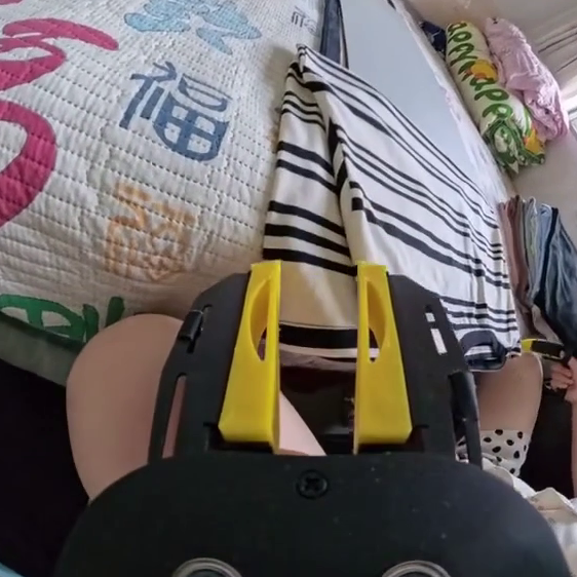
### What depth would a depth sensor at the camera report for point 101,232?
a) 25.7 centimeters
b) 9.3 centimeters
c) 15.5 centimeters
d) 5.6 centimeters
a

### Which sits further from the lens, point 165,116 or point 97,131?
a) point 97,131
b) point 165,116
b

### Using depth, how far is point 97,131 from point 165,116?
a) 8.0 centimeters
b) 11.7 centimeters
c) 5.4 centimeters
a

### Let me know the depth of point 68,188.
a) 4.6 centimeters
b) 7.8 centimeters
c) 22.2 centimeters
d) 13.2 centimeters
c

### I'd like the distance from the camera to point 465,302.
a) 86.1 centimeters
b) 59.1 centimeters
b

